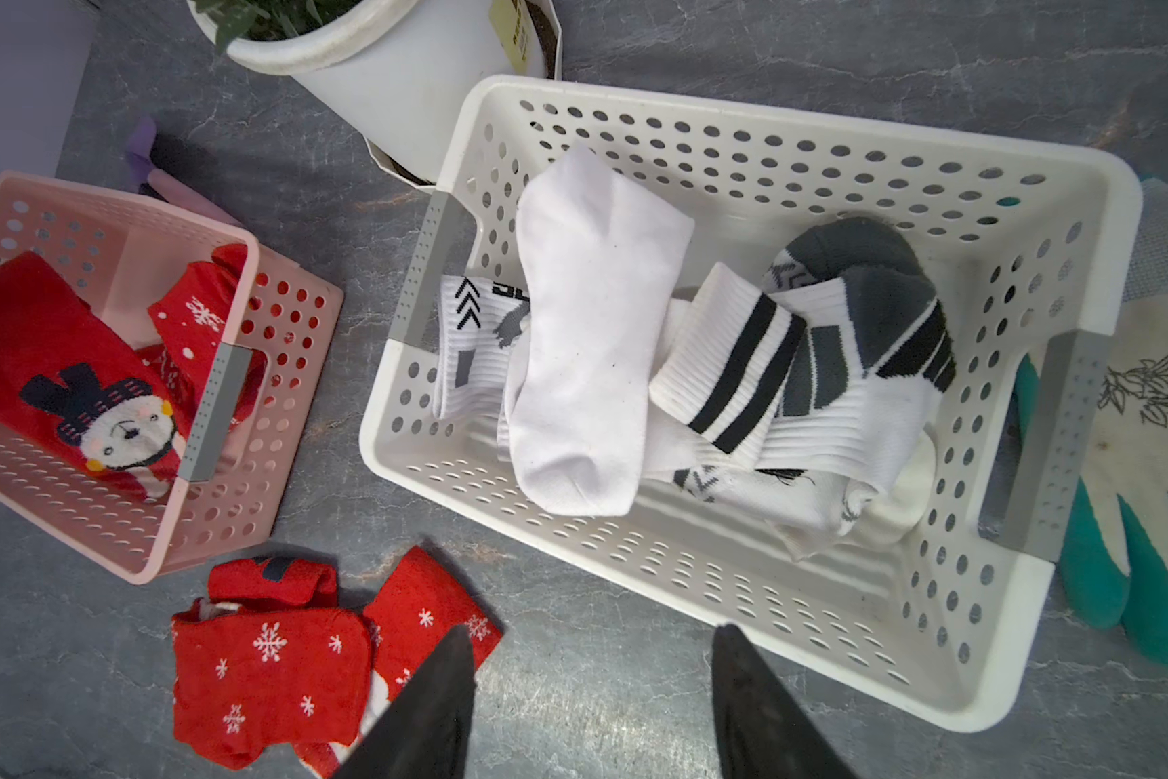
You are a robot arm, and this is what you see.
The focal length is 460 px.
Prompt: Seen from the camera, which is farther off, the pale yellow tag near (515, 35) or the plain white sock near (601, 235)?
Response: the pale yellow tag

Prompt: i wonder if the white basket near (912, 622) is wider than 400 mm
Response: no

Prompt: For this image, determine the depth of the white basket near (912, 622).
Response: 21.0 cm

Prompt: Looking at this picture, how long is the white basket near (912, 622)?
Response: 29.3 cm

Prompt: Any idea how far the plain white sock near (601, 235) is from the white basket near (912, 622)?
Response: 22.6 cm

